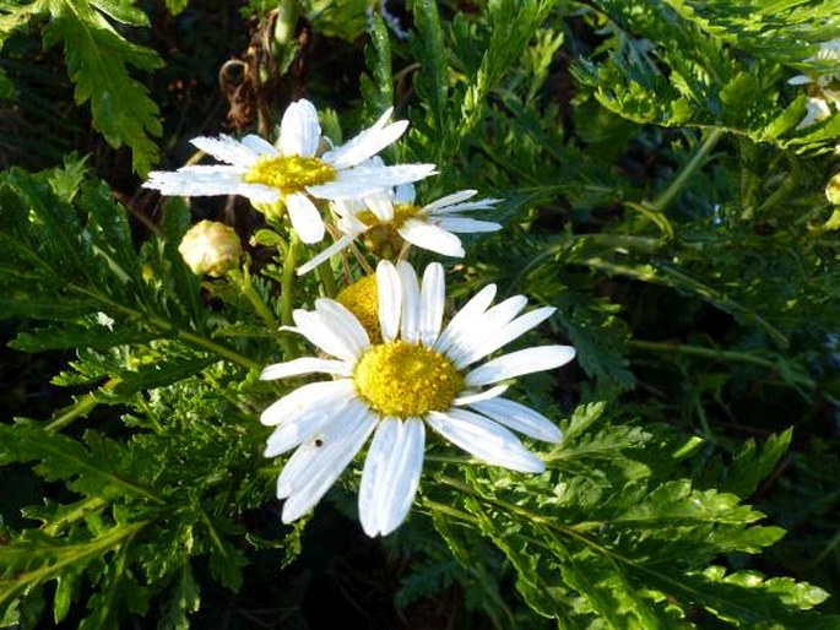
length estimate for the yellow disc floret at pixel [406, 379] (centimetres) = 1.8
grip width for the green stem at pixel [288, 280] (centimetres) = 0.2
the green stem at pixel [288, 280] range from camera (centimetres) = 28.6
the white petal at pixel [209, 183] end-to-end length (centimetres) = 2.2
the flower bud at pixel [210, 248] - width (centimetres) = 1.1
the white petal at pixel [209, 183] est. width (centimetres) = 0.5
